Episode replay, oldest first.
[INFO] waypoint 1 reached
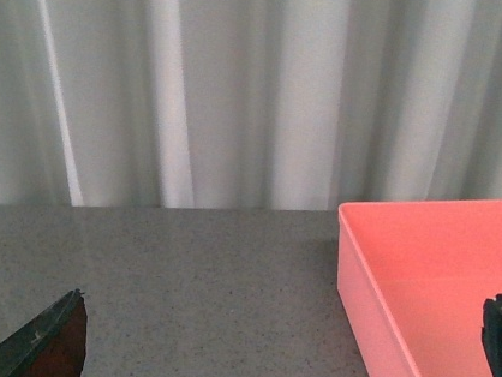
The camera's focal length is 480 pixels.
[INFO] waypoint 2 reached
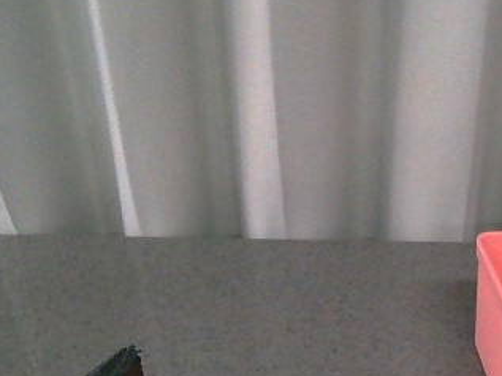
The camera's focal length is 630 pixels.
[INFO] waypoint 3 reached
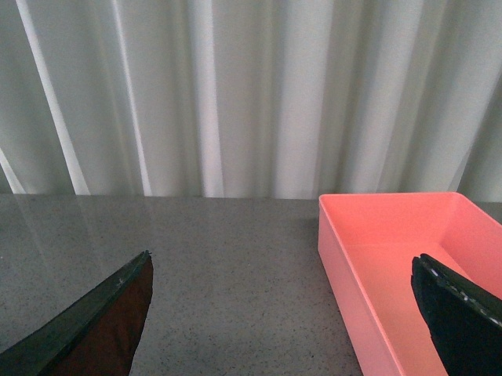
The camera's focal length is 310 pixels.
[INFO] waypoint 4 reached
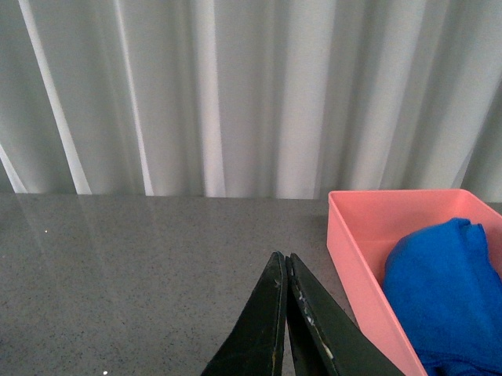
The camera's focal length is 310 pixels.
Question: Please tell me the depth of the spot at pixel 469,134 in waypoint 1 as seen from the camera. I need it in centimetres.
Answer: 68.3

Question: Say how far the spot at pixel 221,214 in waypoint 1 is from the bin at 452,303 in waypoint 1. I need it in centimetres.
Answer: 32.4

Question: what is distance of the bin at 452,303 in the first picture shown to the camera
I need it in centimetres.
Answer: 52.7

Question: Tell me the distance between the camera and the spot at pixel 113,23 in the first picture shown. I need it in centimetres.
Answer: 60.3

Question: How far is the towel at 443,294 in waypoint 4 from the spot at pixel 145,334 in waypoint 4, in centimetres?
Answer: 37.8

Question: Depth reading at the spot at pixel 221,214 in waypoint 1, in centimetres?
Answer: 69.3

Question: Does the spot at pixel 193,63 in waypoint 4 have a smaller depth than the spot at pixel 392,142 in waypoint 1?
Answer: Yes

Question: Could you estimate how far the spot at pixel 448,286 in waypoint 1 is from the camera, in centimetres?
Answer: 55.2

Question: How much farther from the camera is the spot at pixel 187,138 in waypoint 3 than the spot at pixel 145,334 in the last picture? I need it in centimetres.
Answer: 27.6

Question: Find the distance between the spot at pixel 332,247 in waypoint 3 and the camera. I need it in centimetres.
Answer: 44.3

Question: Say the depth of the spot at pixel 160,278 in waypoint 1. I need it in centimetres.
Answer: 55.9

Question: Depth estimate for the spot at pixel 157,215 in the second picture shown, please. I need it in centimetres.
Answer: 72.2

